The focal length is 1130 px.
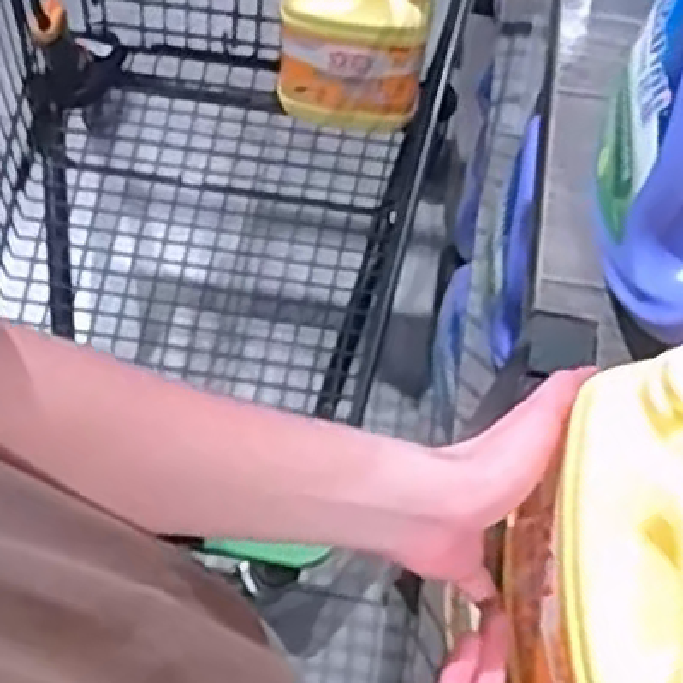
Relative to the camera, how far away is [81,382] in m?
0.432

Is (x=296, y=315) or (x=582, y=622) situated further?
(x=296, y=315)

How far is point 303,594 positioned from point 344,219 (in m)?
0.508

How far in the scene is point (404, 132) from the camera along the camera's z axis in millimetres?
1202

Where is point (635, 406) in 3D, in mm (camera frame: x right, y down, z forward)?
(121, 26, 480)

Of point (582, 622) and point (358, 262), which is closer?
point (582, 622)

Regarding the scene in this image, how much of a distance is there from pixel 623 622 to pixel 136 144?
84.4 cm

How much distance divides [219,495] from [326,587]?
983 millimetres

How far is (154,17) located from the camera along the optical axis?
1171mm

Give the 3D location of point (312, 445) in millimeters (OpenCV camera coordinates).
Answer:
(-12, 43, 475)

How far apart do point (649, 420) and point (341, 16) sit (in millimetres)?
675

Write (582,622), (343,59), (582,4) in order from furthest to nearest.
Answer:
(343,59), (582,4), (582,622)

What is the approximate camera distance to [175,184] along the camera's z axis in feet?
3.790

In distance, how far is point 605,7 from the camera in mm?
774

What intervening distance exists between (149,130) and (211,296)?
0.205m

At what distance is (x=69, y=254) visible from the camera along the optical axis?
44.00 inches

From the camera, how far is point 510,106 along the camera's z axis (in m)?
1.114

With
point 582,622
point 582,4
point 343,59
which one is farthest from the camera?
point 343,59

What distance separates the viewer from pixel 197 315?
43.31 inches

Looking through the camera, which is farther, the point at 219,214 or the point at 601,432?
the point at 219,214

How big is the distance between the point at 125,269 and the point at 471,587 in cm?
63.5

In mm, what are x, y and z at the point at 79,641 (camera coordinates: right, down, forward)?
(-80, 91, 350)

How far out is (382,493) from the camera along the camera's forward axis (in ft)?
1.599
